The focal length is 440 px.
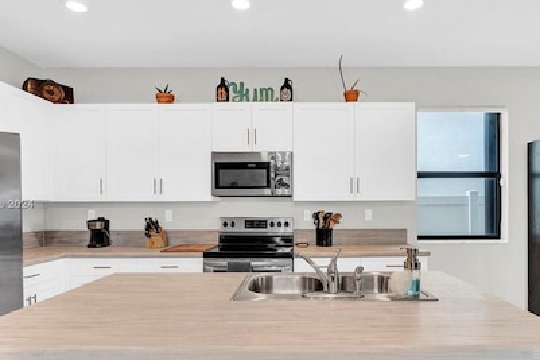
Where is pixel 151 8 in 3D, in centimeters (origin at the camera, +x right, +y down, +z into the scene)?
(-81, -117, 312)

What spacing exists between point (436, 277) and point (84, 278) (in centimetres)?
286

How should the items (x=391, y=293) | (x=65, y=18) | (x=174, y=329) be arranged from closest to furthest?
(x=174, y=329), (x=391, y=293), (x=65, y=18)

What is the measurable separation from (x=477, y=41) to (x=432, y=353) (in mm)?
3250

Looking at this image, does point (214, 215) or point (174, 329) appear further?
point (214, 215)

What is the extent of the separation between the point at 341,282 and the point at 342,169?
193 cm

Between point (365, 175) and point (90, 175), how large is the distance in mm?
2484

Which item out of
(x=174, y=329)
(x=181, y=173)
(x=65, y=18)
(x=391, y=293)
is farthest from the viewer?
(x=181, y=173)

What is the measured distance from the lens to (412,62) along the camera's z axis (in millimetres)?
4111

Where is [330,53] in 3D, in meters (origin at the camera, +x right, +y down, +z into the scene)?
(0.54, -1.10, 3.87)

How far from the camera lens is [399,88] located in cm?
426

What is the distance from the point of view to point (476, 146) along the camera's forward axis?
431 centimetres

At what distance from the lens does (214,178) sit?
12.9 feet

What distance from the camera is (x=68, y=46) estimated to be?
12.5 feet

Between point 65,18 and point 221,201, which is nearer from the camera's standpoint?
point 65,18

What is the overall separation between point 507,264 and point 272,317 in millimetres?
3617

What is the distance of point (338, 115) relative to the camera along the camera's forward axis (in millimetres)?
3921

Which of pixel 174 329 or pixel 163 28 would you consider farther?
pixel 163 28

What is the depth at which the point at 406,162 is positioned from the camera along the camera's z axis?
3872 mm

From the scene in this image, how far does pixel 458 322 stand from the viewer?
1308mm

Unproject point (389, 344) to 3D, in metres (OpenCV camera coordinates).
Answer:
(0.32, 0.43, 1.11)

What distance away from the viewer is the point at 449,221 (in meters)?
4.31

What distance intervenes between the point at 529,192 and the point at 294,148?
2342 millimetres
